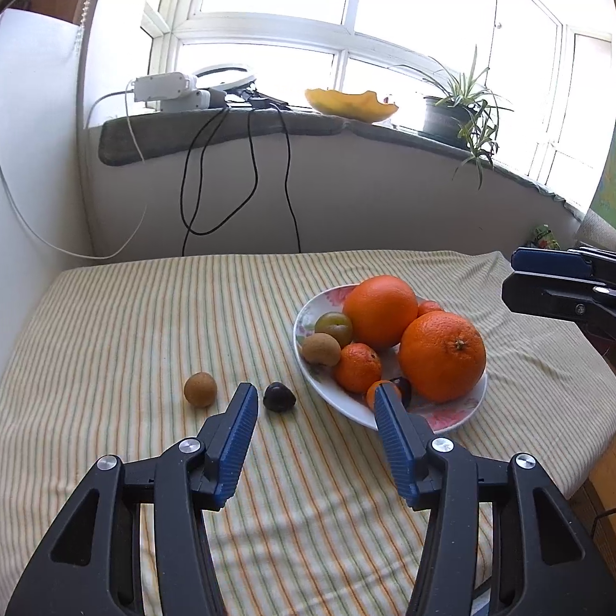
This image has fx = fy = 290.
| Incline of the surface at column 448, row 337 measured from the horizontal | 23 deg |
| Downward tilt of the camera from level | 38 deg |
